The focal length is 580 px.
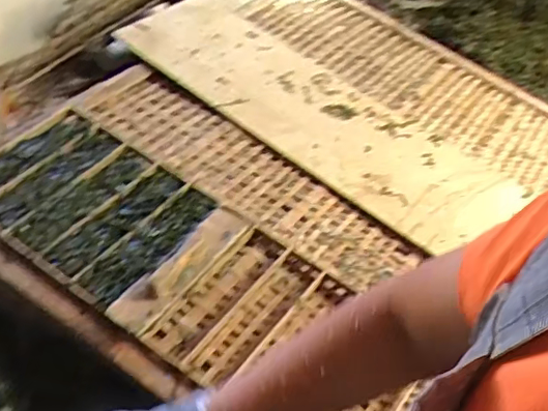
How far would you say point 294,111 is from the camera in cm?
103.1

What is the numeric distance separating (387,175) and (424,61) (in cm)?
42.0

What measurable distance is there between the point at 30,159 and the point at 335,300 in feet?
1.558

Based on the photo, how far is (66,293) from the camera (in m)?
0.721

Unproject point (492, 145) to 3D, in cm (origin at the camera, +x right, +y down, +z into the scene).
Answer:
(41.3, -11.2, 108.7)

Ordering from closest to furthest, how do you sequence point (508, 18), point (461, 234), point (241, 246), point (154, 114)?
point (241, 246) < point (461, 234) < point (154, 114) < point (508, 18)

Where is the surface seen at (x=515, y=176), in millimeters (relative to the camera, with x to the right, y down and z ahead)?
(436, -52, 1030)

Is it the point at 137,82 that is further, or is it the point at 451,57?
the point at 451,57

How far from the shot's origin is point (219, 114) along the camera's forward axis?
100.5 cm

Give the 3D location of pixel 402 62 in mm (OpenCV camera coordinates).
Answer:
(270, -295, 1233)

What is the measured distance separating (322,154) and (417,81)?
340mm

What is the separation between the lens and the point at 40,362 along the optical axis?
0.782 metres

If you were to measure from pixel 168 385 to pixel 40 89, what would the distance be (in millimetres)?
718

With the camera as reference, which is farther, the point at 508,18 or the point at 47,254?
the point at 508,18

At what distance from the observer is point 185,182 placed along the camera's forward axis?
856mm

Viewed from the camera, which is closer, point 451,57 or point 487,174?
point 487,174

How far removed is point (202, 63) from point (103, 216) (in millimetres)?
393

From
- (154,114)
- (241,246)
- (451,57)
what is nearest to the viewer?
(241,246)

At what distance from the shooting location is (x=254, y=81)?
3.554ft

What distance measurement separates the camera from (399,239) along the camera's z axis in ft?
2.850

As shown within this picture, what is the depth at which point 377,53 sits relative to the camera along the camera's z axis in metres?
1.239

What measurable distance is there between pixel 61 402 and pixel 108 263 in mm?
194

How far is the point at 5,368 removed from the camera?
29.52 inches
